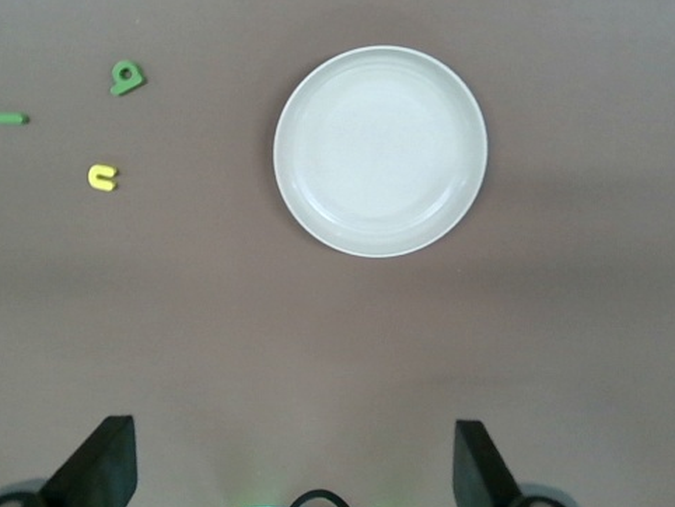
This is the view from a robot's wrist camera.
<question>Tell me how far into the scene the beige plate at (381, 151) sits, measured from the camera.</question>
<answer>Around 51.6 cm.</answer>
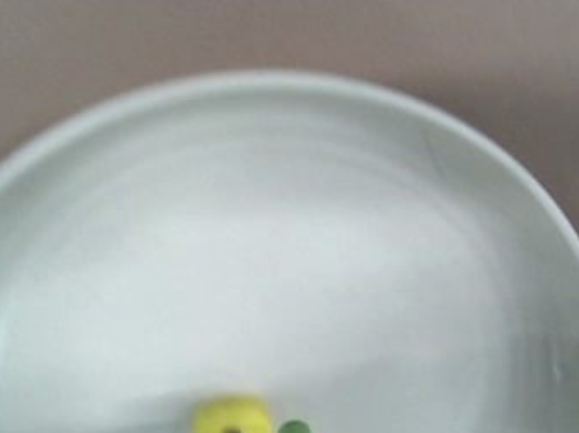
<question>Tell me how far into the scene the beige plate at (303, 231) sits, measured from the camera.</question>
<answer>Around 18.4 cm.</answer>
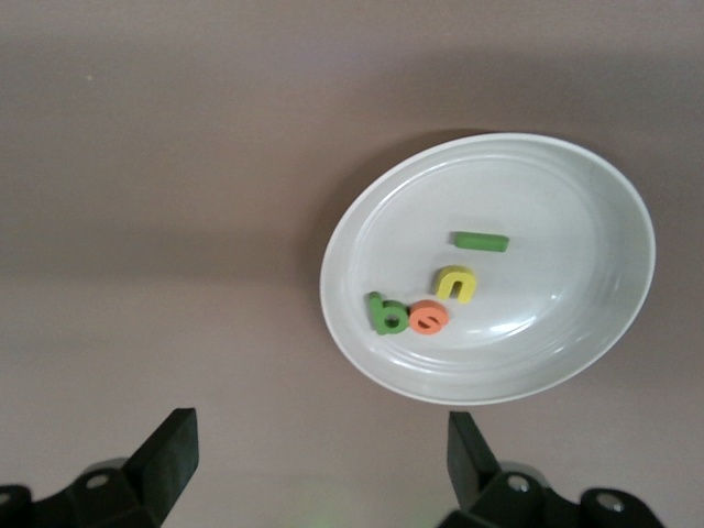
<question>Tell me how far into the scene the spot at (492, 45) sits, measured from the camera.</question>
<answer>Around 21.1 cm.</answer>
